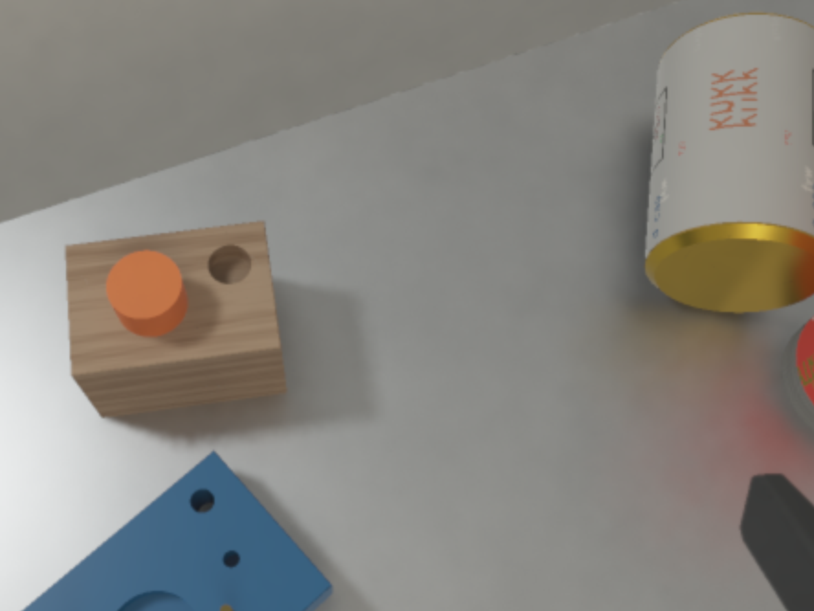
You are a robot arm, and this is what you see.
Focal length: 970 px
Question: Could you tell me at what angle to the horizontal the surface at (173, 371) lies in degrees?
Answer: 89 deg

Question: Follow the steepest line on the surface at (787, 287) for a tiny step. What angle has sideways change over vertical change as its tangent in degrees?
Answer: 0 deg

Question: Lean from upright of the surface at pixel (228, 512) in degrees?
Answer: 90 deg

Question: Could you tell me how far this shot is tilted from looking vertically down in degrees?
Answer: 24 deg

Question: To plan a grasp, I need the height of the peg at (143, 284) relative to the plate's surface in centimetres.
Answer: 2 centimeters

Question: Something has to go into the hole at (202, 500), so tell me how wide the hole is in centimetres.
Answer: 1 centimeter

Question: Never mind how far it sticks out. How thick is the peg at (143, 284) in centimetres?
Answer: 3 centimeters

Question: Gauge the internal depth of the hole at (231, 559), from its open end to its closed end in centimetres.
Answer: 1 centimeter

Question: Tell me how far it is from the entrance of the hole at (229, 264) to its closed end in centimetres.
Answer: 1 centimeter

